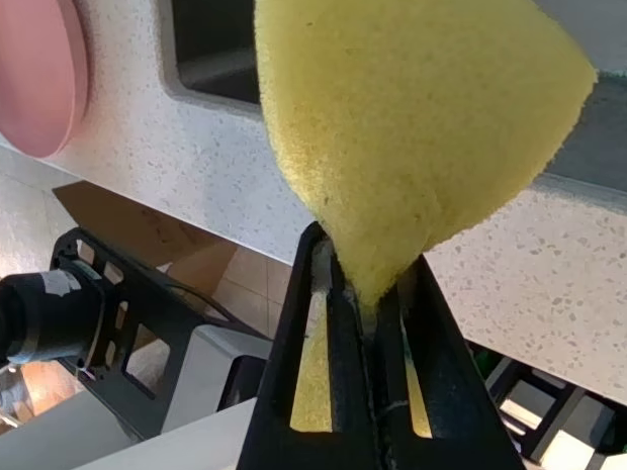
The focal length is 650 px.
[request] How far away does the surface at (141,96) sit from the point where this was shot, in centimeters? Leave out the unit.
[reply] 50.8
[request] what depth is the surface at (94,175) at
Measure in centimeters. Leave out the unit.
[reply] 58.6
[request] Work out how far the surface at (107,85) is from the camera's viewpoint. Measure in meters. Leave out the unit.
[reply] 0.531
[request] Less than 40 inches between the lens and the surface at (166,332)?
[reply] Yes.
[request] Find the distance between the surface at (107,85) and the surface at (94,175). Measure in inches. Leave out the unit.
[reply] 3.6
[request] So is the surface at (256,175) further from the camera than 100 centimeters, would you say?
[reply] No.
